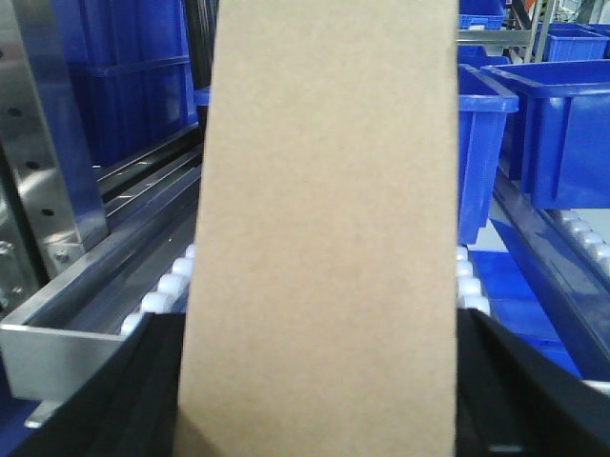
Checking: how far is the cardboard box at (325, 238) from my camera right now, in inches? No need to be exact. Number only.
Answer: 3
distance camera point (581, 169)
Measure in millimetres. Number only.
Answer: 630
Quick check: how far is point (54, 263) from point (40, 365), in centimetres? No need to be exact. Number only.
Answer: 15
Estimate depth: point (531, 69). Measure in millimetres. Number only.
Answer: 819
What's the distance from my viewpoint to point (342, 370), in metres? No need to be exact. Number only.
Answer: 0.08
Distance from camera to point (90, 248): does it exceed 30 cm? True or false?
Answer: true
